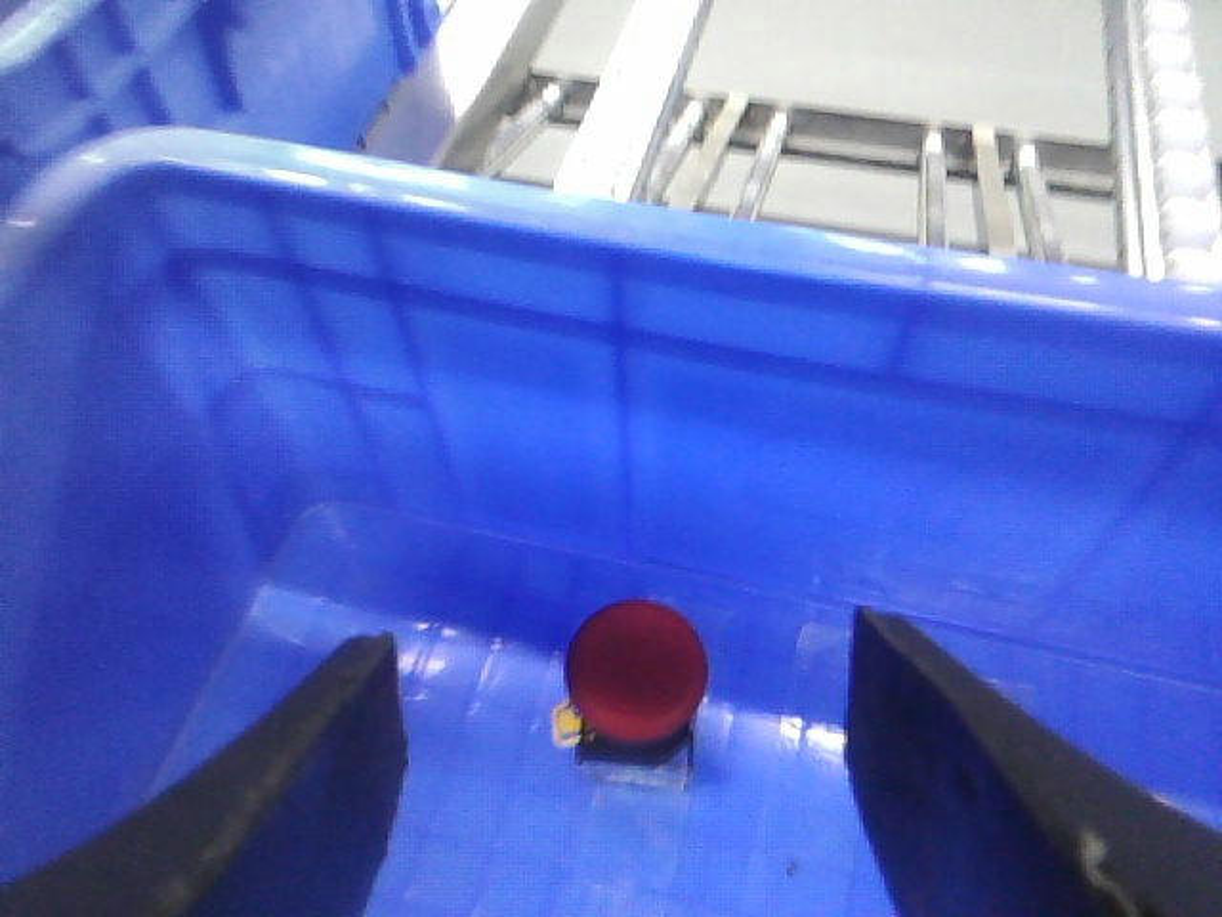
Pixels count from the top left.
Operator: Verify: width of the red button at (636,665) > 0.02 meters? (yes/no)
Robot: yes
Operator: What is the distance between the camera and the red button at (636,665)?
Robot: The camera is 0.239 meters from the red button at (636,665).
